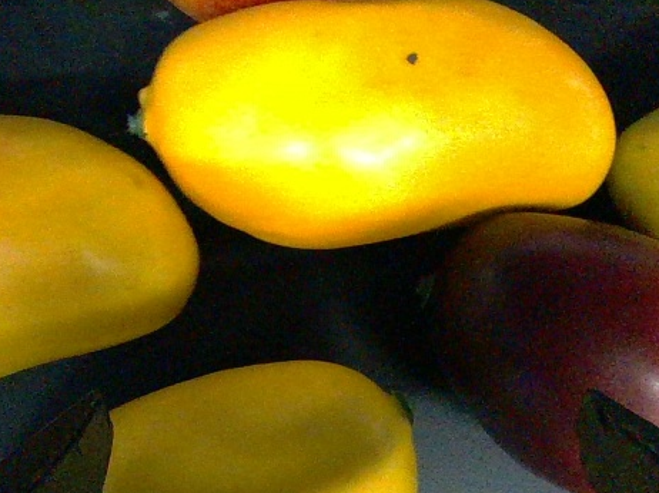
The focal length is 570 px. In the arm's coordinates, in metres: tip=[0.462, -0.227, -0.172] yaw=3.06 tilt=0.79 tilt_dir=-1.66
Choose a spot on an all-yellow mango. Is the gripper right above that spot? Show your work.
All-yellow mango: at (256, 486)
Going straight down, the gripper lands at: (321, 409)
Offset right in the picture: about -0.013 m
Offset up in the picture: about -0.015 m
Picture right, in the arm's axes = (cos(yaw), sin(yaw)) = (cos(3.06), sin(3.06)) = (-0.997, 0.082)
Picture up, in the arm's axes = (-sin(yaw), cos(yaw)) = (-0.082, -0.997)
Move = offset right * picture right + offset up * picture up = -0.013 * (-0.997, 0.082) + (-0.015) * (-0.082, -0.997) = (0.014, 0.014) m
New position = tip + move = (0.462, -0.227) + (0.014, 0.014) = (0.476, -0.213) m
Distance to move = sqrt(0.014^2 + 0.014^2) = 0.01980 m
Lined up (within 0.02 m)? 0.01980 < 0.02, so yes
